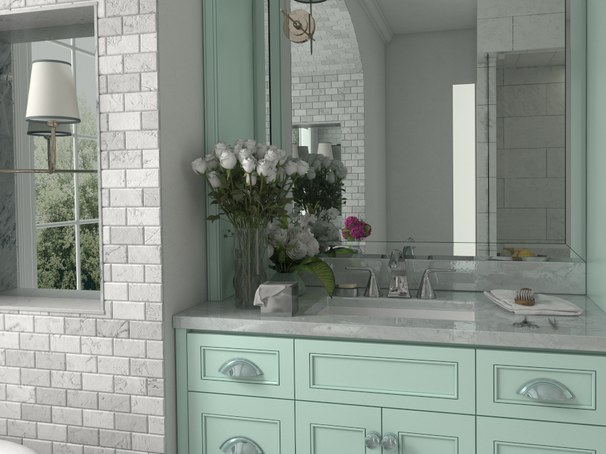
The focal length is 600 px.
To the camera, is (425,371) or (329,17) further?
(329,17)

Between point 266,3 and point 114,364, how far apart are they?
170 cm

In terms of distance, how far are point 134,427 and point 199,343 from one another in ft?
1.23

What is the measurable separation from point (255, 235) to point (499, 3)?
1421mm

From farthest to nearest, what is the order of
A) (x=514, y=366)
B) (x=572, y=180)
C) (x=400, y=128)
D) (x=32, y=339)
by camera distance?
1. (x=400, y=128)
2. (x=572, y=180)
3. (x=32, y=339)
4. (x=514, y=366)

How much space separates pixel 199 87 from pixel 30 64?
0.69 meters

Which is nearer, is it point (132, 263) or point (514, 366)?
point (514, 366)

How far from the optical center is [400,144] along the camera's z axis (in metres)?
2.62

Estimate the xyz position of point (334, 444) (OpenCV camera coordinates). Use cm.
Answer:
(11, 73, 205)

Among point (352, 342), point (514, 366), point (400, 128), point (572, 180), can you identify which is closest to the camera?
point (514, 366)

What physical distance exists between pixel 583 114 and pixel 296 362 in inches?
60.0

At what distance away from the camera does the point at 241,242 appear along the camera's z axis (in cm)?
224

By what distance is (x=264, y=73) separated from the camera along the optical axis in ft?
9.03

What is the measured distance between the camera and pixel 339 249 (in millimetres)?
2712

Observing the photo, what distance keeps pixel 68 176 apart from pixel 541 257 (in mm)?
1956

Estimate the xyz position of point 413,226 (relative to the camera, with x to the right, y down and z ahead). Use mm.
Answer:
(491, -3, 2629)

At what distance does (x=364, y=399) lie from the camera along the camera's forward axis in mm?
1999

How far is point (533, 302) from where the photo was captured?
83.5 inches

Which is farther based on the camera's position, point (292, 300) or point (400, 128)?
point (400, 128)

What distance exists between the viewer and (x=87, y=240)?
238 centimetres

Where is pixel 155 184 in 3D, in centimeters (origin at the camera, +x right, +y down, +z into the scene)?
(-51, -15, 208)

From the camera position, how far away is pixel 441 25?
2.54 meters

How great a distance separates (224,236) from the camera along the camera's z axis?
8.07 feet
